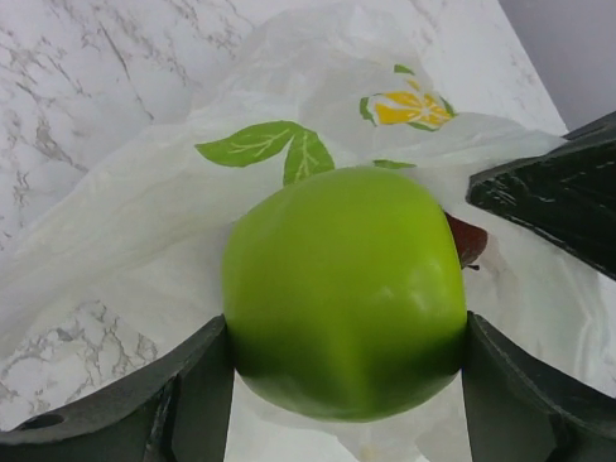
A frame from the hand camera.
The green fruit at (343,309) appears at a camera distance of 12.3 cm.
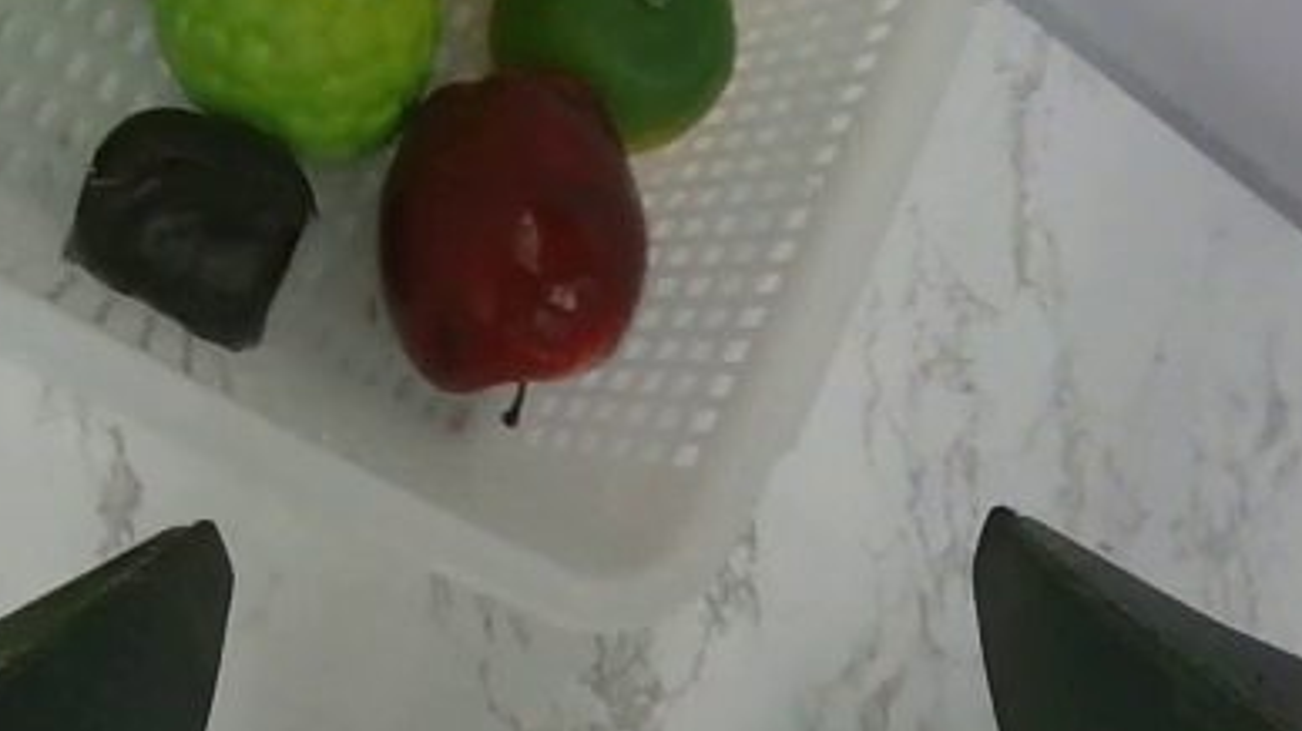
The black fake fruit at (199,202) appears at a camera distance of 31.7 cm.
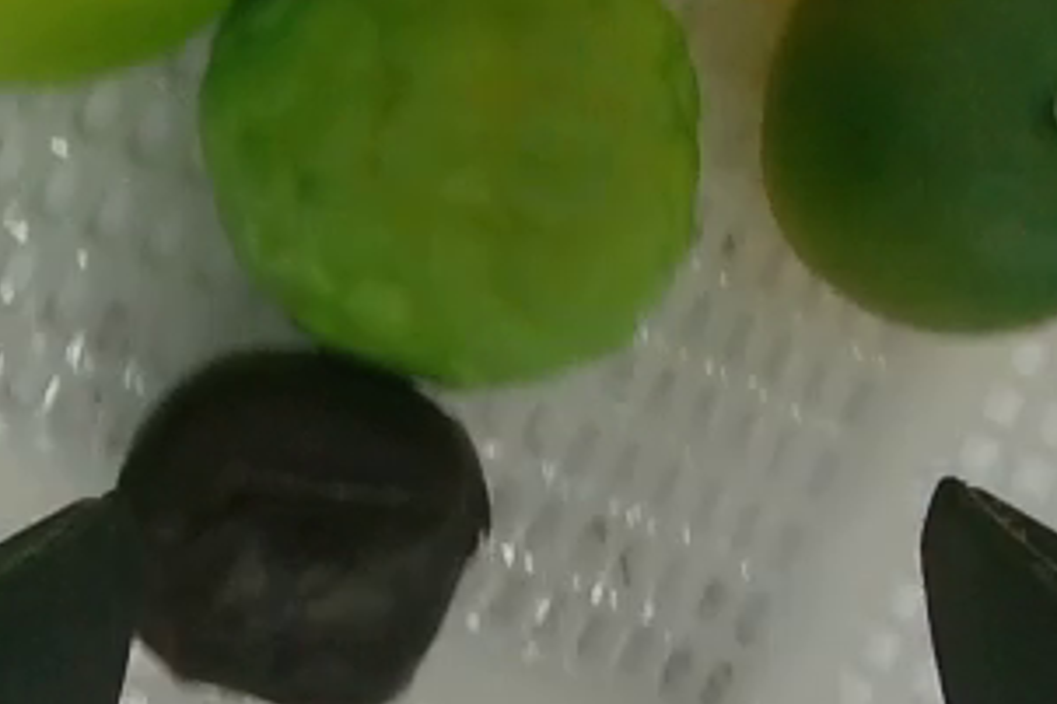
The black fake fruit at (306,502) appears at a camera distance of 19.0 cm.
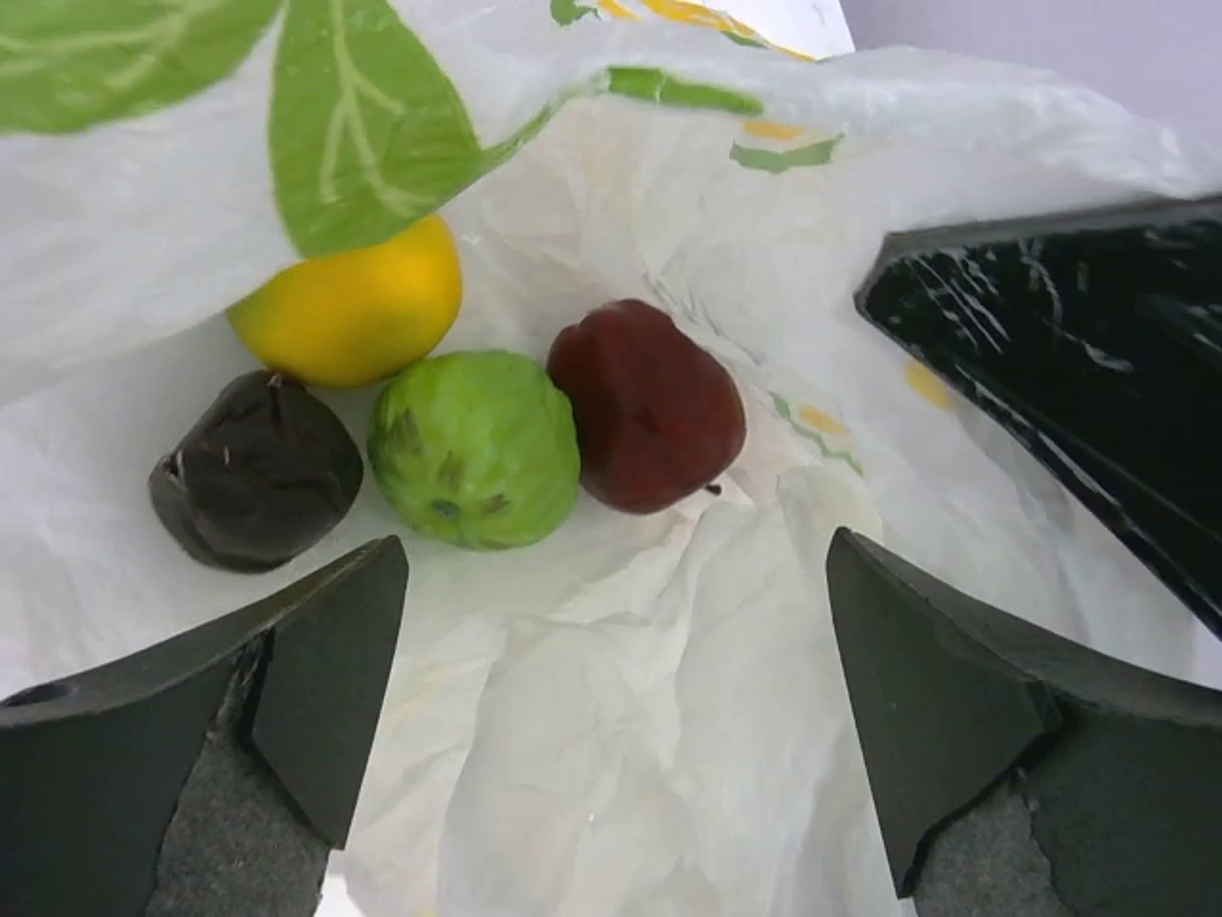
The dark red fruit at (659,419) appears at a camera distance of 27.8 cm.
